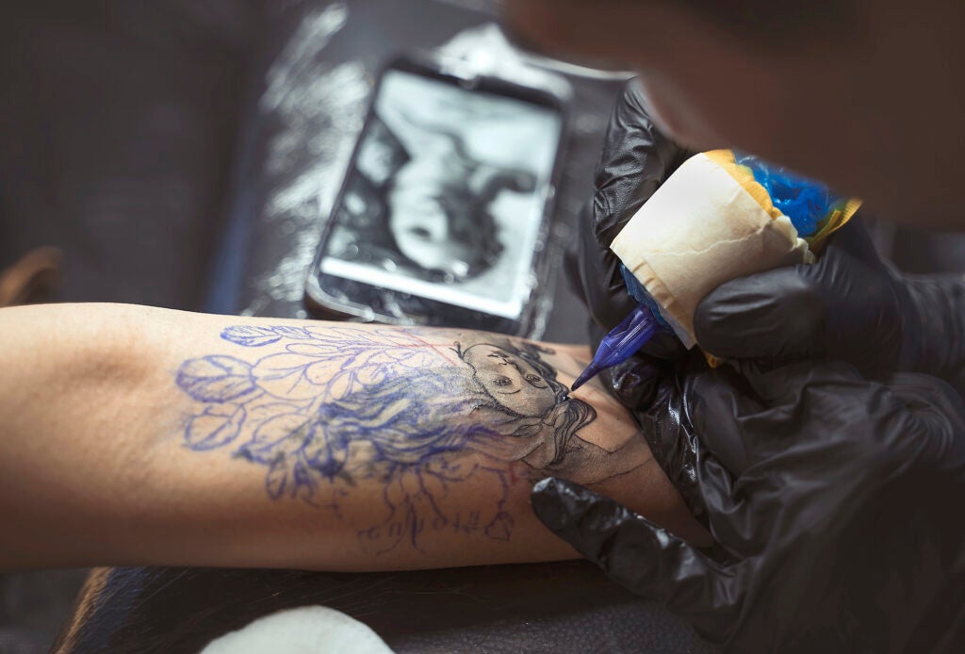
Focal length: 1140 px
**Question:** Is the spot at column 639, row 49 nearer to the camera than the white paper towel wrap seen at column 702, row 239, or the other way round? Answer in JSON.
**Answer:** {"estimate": "spot at column 639, row 49"}

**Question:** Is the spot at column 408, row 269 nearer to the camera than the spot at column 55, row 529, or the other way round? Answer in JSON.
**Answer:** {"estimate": "spot at column 55, row 529"}

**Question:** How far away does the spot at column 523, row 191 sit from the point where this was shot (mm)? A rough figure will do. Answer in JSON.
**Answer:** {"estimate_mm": 595}

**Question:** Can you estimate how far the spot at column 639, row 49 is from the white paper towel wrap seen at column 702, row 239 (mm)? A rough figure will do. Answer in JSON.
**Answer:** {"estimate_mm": 91}

